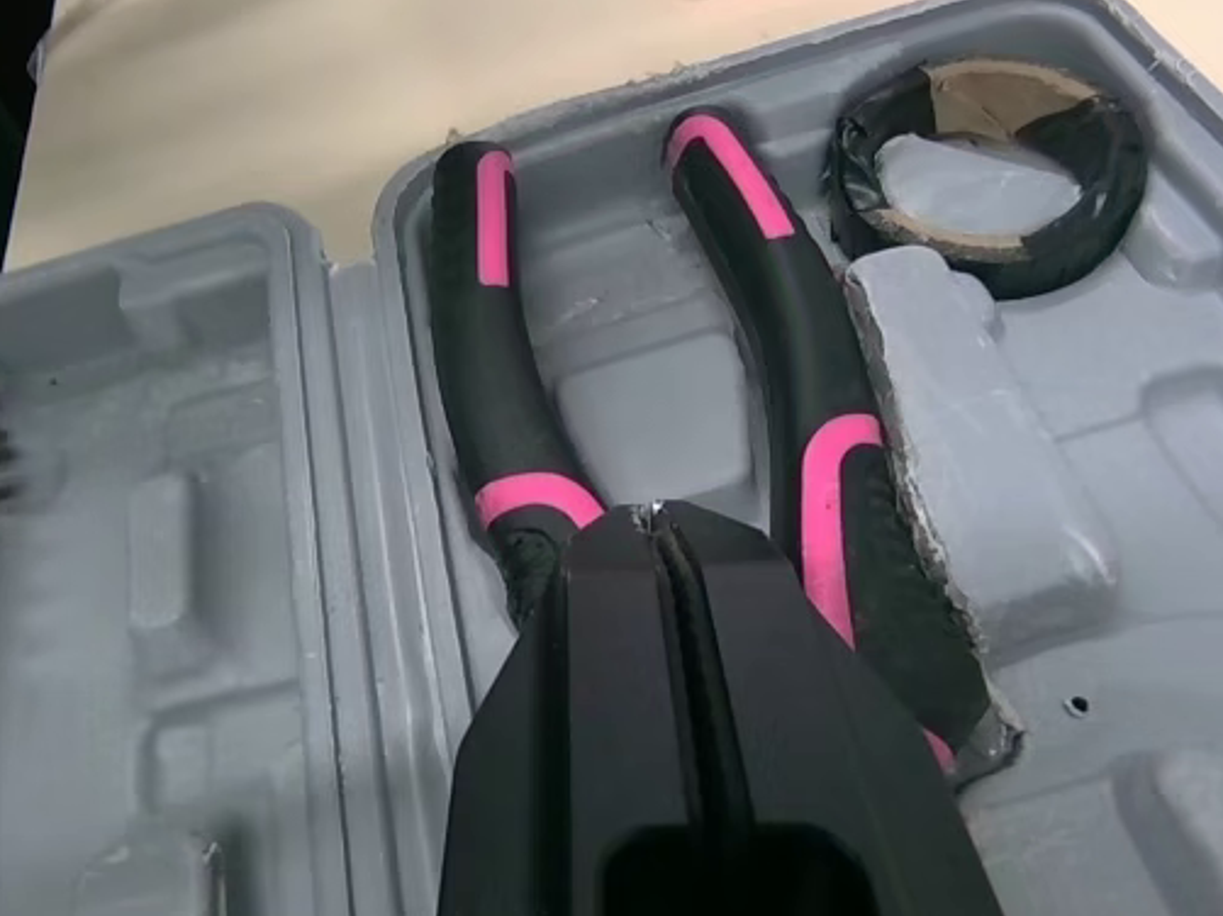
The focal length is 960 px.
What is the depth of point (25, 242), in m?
0.210
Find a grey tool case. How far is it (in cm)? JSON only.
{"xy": [149, 790], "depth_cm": 12.2}
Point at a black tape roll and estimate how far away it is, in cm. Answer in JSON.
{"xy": [995, 101], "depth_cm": 15.4}
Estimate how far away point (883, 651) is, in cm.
10.1
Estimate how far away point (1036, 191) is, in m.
0.150
